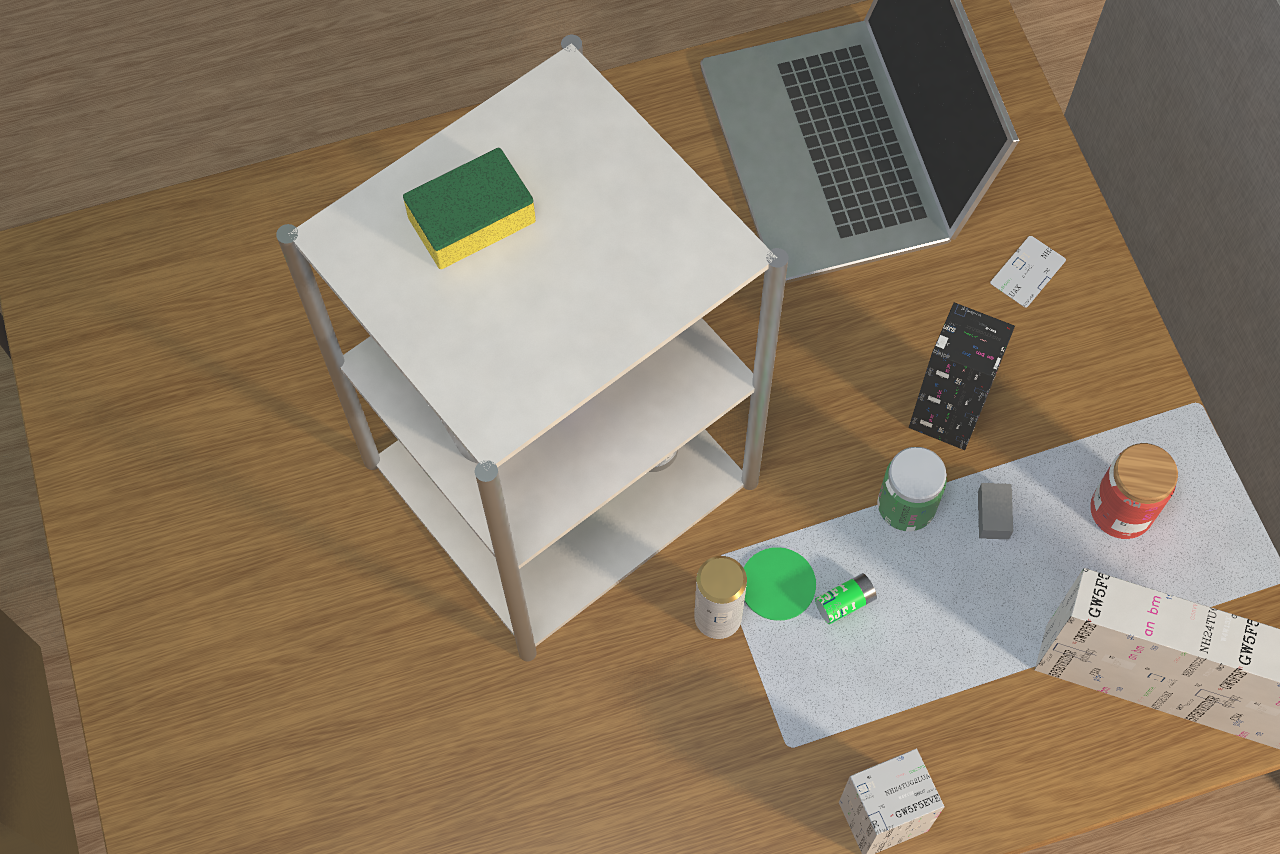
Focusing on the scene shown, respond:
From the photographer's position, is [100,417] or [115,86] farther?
[115,86]

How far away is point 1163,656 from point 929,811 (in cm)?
28.5

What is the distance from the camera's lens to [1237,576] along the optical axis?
6.729 feet

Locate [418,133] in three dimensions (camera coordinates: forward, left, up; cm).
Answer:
(229.7, 27.9, 37.0)

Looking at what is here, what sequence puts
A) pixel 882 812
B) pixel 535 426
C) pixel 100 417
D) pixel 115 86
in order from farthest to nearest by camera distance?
pixel 115 86, pixel 100 417, pixel 882 812, pixel 535 426

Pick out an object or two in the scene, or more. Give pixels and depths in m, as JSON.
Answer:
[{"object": "coaster", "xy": [779, 584], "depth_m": 2.048}, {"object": "block", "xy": [995, 511], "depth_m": 2.056}]

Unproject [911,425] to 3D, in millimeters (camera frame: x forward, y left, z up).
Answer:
(2118, -315, 2)

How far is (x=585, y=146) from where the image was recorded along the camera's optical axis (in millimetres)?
1664

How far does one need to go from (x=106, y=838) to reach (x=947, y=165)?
1228mm

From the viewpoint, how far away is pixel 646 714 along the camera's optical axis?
6.542ft

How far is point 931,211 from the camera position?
7.319 feet

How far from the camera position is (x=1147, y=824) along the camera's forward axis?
8.749 ft

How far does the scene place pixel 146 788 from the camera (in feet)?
6.451

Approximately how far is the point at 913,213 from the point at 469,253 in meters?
0.790

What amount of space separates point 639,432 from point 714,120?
61.7 centimetres

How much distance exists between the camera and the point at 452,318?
159.5 cm

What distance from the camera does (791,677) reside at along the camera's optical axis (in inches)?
79.09

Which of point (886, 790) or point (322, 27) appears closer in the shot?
point (886, 790)
